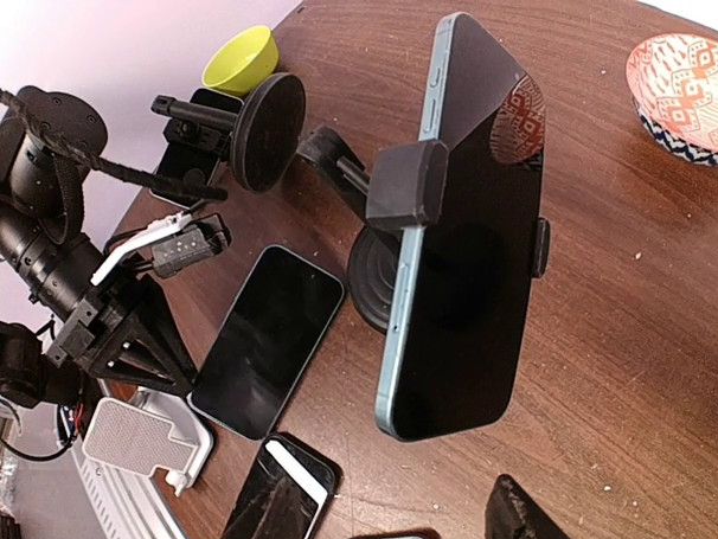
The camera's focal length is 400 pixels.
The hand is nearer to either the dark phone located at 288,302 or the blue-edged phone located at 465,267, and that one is the blue-edged phone.
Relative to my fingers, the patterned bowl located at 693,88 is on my right.
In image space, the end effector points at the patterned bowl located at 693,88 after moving up.
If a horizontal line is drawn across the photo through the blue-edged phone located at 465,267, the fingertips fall below it.
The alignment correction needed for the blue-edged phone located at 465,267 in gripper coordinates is 2.3 centimeters right and 4.1 centimeters up.
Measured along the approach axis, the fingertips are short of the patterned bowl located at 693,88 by 21.1 centimeters.
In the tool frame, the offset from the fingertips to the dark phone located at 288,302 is 8.1 centimeters left, 5.7 centimeters down and 22.4 centimeters forward.
